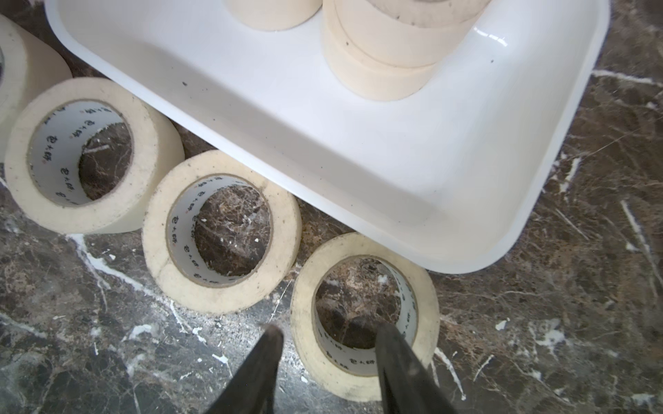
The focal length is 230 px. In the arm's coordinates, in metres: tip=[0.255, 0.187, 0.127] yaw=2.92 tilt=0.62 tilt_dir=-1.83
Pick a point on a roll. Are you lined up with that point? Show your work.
Roll: pixel (342, 368)
Spot straight below the gripper: (327, 287)
Offset right in the picture ≈ 0.010 m
Offset up in the picture ≈ -0.048 m
Picture right, in the arm's axes = (cos(yaw), sin(yaw)) = (cos(2.92), sin(2.92)) = (-0.976, 0.220)
Picture up, in the arm's axes = (-sin(yaw), cos(yaw)) = (-0.220, -0.976)
Move = offset right · picture right + offset up · picture up = 0.010 · (-0.976, 0.220) + (-0.048) · (-0.220, -0.976) = (0.001, 0.049) m
New position = tip + move = (0.255, 0.187) + (0.001, 0.049) = (0.256, 0.236) m
Distance to move = √(0.001² + 0.049²) = 0.049 m
Lined up (within 0.02 m)? 0.049 ≥ 0.02, so no
